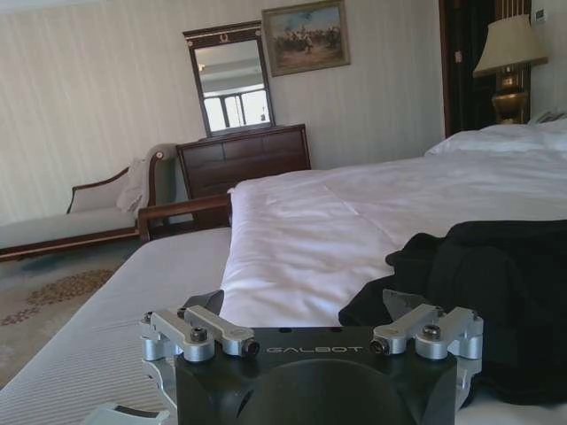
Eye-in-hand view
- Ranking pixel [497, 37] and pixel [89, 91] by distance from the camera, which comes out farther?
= pixel [89, 91]
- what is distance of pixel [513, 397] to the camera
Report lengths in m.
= 0.25
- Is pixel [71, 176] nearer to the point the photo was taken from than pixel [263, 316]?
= no
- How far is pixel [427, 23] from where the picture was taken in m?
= 3.51
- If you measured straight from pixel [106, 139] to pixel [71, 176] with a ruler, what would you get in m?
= 0.53
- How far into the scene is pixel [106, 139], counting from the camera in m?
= 3.45
